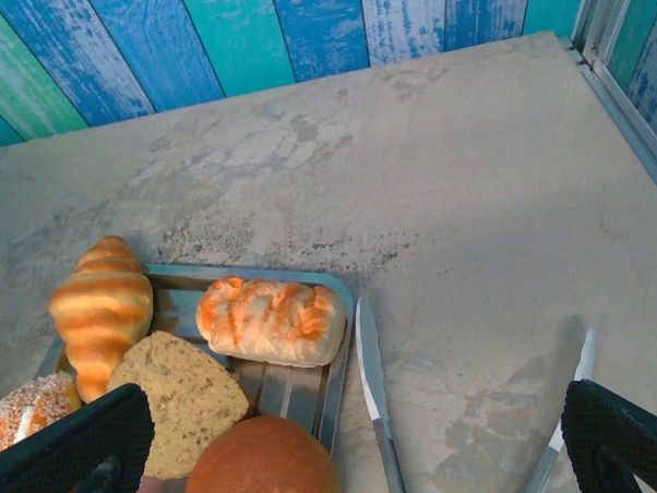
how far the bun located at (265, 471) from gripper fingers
About 17.9 centimetres.
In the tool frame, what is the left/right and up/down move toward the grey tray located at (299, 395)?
4.1 centimetres left / 16.6 centimetres down.
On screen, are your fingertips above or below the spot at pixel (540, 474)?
Above.
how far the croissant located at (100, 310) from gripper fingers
About 31.1 centimetres.
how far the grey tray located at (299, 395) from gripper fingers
About 23.9 centimetres.
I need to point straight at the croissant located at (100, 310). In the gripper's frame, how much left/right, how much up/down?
20.1 centimetres left / 11.8 centimetres down.
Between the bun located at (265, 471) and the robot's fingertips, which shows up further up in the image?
The robot's fingertips.
